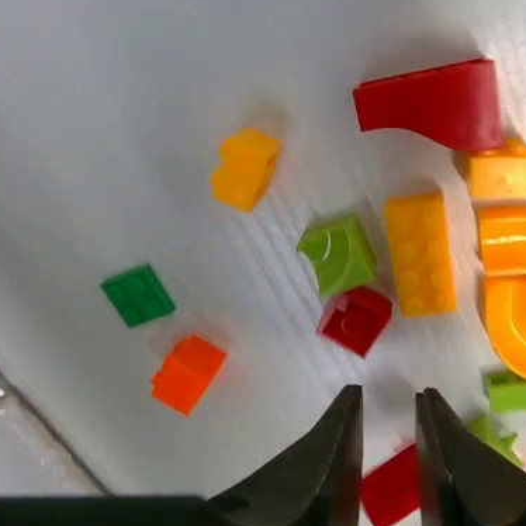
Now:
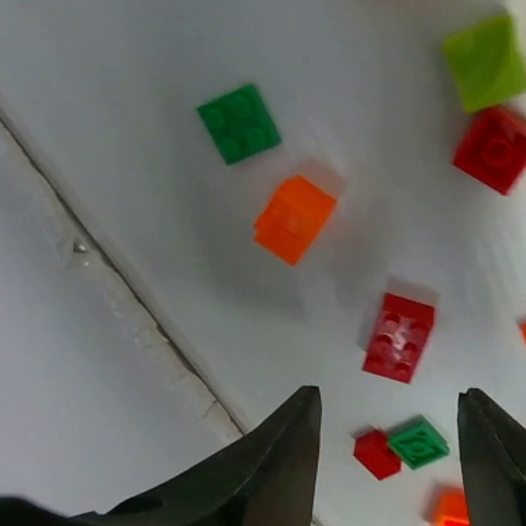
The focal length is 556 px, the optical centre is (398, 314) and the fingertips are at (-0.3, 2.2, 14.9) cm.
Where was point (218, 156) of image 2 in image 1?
[120, 321]
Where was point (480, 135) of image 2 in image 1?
[337, 312]
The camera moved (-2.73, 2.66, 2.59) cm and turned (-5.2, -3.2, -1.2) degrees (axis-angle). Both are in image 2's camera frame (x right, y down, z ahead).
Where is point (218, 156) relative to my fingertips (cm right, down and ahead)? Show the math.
Same point in image 1: (120, 321)
Lens distortion: small
Corrected for the turn = (120, 321) rotated by (5.2, 3.2, 1.2) degrees = (157, 266)
Shift in y = 266 - 156 = 110 px
Pixels from centre = 266 - 314 = -48 px
Depth = (focal length × move down - pixels from centre × move ahead) / shift = (556 × 2.66 - (-48) × 2.59) / 110 = (1478.96 - (-124.32)) / 110 = 1603.28 / 110 = 14.6 cm
Right of the camera = (x - centre x) × depth / focal length = (218 - 398) × 14.6 / 556 = -4.7 cm
Down from the camera = (y - centre y) × depth / focal length = (156 - 314) × 14.6 / 556 = -4.1 cm
From the fingertips = (right, down, depth) - fingertips = (-4.7, -4.1, 14.6) - (-0.3, 2.2, 14.9) = (-4.4, -6.3, -0.3) cm
Between the fingers? no
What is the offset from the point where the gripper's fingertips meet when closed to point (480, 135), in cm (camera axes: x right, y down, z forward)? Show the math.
Same point in image 1: (337, 312)
Lens distortion: small
Corrected for the turn = (337, 312) rotated by (5.2, 3.2, 1.2) degrees = (369, 261)
Shift in y = 261 - 135 = 126 px
Pixels from centre = 261 - 314 = -53 px
Depth = (focal length × move down - pixels from centre × move ahead) / shift = (556 × 2.66 - (-53) × 2.59) / 126 = (1478.96 - (-137.27)) / 126 = 1616.23 / 126 = 12.8 cm
Right of the camera = (x - centre x) × depth / focal length = (480 - 398) × 12.8 / 556 = 1.9 cm
Down from the camera = (y - centre y) × depth / focal length = (135 - 314) × 12.8 / 556 = -4.1 cm
From the fingertips = (right, down, depth) - fingertips = (1.9, -4.1, 12.8) - (-0.3, 2.2, 14.9) = (2.2, -6.3, -2.1) cm
Between the fingers? no
